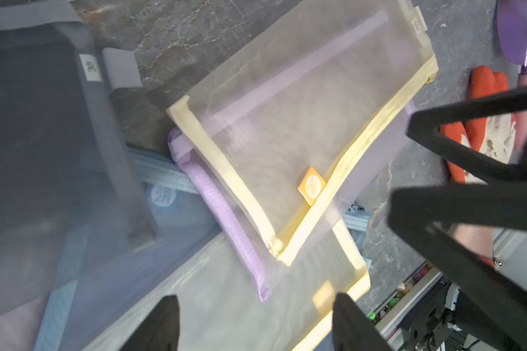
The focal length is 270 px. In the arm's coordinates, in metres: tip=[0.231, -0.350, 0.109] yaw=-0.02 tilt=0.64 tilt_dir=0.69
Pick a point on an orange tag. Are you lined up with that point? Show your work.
Orange tag: pixel (311, 186)
Spot straight below the gripper: (181, 234)
Error right in the image ≈ 0.089 m
Error up in the image ≈ 0.026 m
Image right, in the arm's axes = (cos(yaw), sin(yaw)) = (cos(-0.02), sin(-0.02)) = (1.000, -0.020)
Image up, in the arm's axes = (-sin(yaw), cos(yaw)) = (0.020, 1.000)
Move = error right * image right + error up * image up = 0.089 * (1.000, -0.020) + 0.026 * (0.020, 1.000) = (0.090, 0.024) m
New position = tip + move = (0.231, -0.350) + (0.090, 0.024) = (0.321, -0.326) m
Length of the move = sqrt(0.090^2 + 0.024^2) = 0.093 m
Lined up (within 0.02 m)? 0.093 >= 0.02, so no
